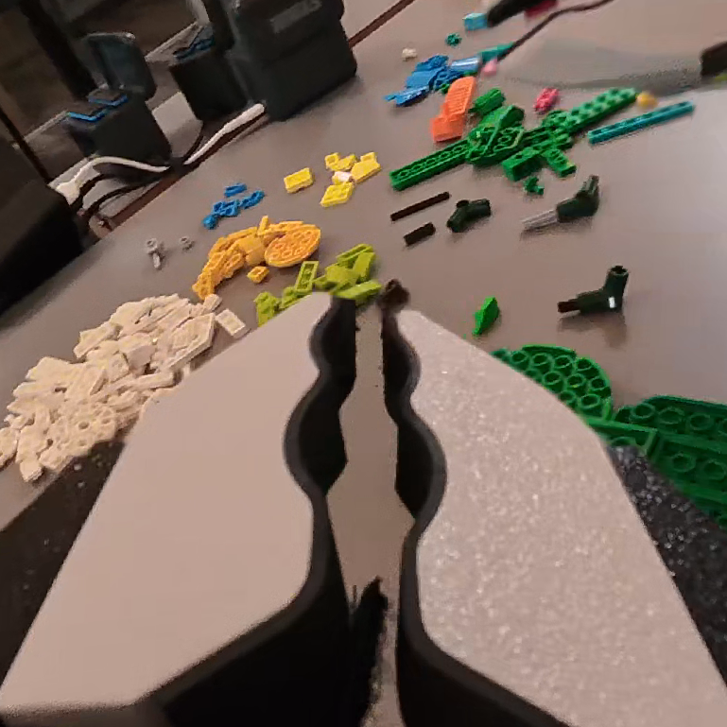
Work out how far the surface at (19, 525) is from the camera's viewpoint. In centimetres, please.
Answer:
8.2 centimetres
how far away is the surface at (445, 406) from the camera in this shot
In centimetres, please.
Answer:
10.2 centimetres
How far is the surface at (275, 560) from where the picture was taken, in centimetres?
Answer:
7.8 centimetres
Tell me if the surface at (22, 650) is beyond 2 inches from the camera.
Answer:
yep
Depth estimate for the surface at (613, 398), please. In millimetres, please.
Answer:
250 millimetres
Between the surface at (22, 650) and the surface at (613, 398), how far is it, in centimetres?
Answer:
21.5 centimetres
